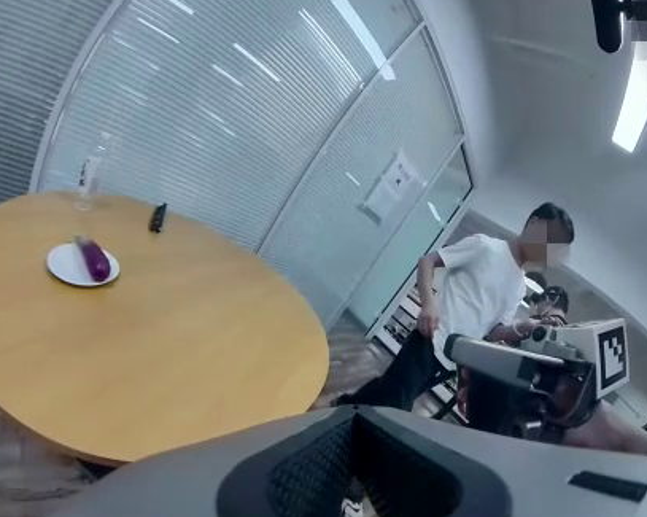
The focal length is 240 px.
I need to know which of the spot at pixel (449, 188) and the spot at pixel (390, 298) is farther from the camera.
The spot at pixel (390, 298).
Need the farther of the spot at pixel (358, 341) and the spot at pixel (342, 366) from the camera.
The spot at pixel (358, 341).
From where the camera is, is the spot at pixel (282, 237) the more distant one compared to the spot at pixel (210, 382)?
Yep.
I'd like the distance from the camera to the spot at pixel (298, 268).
1.62m.
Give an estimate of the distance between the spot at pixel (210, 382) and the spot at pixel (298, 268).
1.27m.
